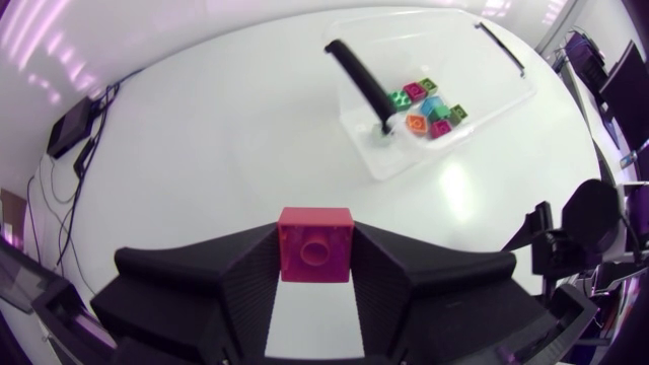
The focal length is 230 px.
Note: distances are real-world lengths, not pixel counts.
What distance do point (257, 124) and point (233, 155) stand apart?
6.8cm

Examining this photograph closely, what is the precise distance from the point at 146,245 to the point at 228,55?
0.433 m

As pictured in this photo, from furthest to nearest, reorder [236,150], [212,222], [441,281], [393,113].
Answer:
[236,150], [212,222], [393,113], [441,281]

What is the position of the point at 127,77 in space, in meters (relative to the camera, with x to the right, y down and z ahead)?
(-0.540, -0.253, 0.461)

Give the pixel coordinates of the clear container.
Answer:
(477, 96)

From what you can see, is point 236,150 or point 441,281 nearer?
point 441,281

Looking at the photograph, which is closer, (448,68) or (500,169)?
(500,169)

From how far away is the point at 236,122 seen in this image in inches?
15.30

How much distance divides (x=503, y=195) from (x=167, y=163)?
2.080 ft

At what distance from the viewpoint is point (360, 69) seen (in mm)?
194

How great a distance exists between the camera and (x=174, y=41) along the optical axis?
17.85 inches

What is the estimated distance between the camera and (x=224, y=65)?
446mm

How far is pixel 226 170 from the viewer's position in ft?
1.167

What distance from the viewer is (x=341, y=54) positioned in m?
0.205

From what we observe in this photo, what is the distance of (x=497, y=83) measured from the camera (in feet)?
0.920

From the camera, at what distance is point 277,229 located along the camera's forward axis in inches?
3.52

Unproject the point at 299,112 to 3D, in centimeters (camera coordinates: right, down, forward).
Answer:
(-2.7, -9.3, 39.2)

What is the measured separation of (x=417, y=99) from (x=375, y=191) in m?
0.191
